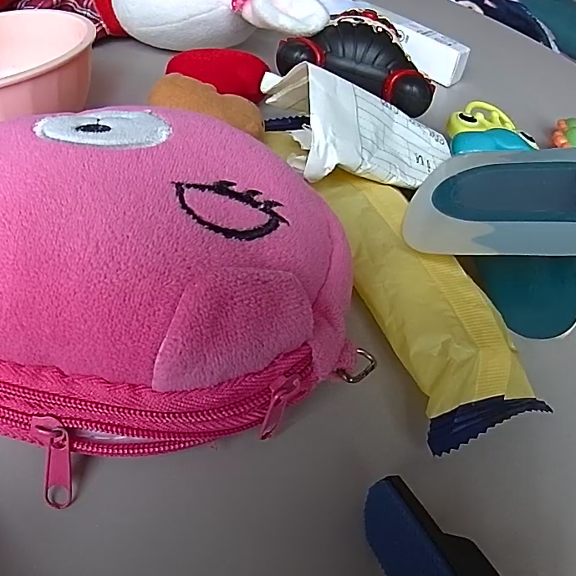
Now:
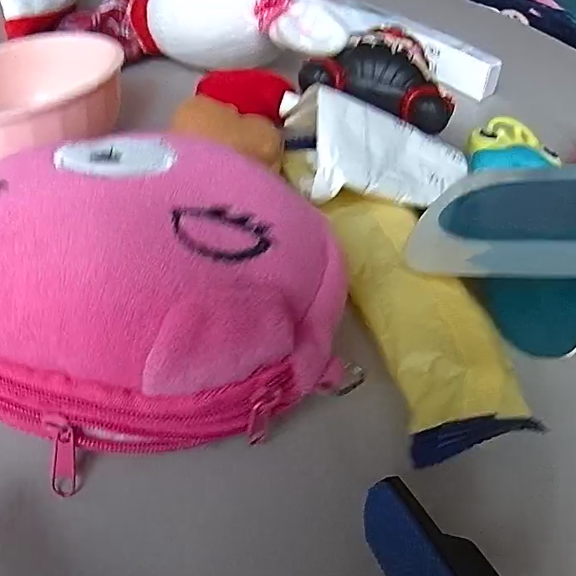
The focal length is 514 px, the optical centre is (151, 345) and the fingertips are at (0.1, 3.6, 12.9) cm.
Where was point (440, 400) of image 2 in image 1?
[453, 384]
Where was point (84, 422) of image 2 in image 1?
[80, 424]
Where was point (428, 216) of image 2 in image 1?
[420, 197]
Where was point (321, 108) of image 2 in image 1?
[312, 84]
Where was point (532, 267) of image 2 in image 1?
[537, 246]
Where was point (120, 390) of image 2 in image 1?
[125, 386]
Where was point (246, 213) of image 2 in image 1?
[251, 188]
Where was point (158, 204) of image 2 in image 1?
[158, 177]
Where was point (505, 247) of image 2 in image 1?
[507, 227]
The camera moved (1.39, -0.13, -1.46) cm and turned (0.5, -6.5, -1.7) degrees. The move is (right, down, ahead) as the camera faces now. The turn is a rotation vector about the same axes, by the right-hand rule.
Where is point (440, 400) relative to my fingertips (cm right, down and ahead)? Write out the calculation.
Same point in image 1: (453, 384)
Lens distortion: too large to triangulate
Estimated depth ≈ 12.5 cm
Right of the camera ≈ 8.0 cm
Down from the camera ≈ 1.5 cm
Offset = (right, down, depth) - fingertips = (8.0, 1.5, 12.5) - (0.1, 3.6, 12.9) = (7.9, -2.1, -0.4) cm
Between the fingers? no
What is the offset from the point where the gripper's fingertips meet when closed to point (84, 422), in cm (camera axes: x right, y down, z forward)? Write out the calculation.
Same point in image 1: (80, 424)
Lens distortion: small
With the camera's turn undone = (80, 424) rotated by (-0.5, 6.5, 1.7) degrees = (136, 427)
Shift in x = 136 - 84 = 52 px
Pixels from centre = 136 - 151 = -15 px
Depth = (focal length × move right - pixels from centre × move ahead) / shift = (514 × 1.39 - (-15) × (-1.46)) / 52 = (714.46 - 21.9) / 52 = 692.56 / 52 = 13.3 cm
Right of the camera = (x - centre x) × depth / focal length = (84 - 151) × 13.3 / 514 = -1.7 cm
Down from the camera = (y - centre y) × depth / focal length = (422 - 345) × 13.3 / 514 = 2.0 cm
Offset = (right, down, depth) - fingertips = (-1.7, 2.0, 13.3) - (0.1, 3.6, 12.9) = (-1.8, -1.6, 0.4) cm
Between the fingers? maybe
